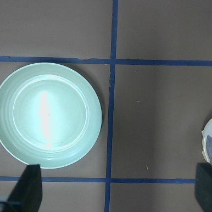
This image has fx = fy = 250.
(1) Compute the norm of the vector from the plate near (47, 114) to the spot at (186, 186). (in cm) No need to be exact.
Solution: Somewhere around 31 centimeters.
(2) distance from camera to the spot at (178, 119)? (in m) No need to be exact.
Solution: It's roughly 0.50 meters from the lens.
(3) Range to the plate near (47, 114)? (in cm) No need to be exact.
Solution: It's 48 centimeters away.
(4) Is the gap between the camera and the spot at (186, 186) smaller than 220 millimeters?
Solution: no
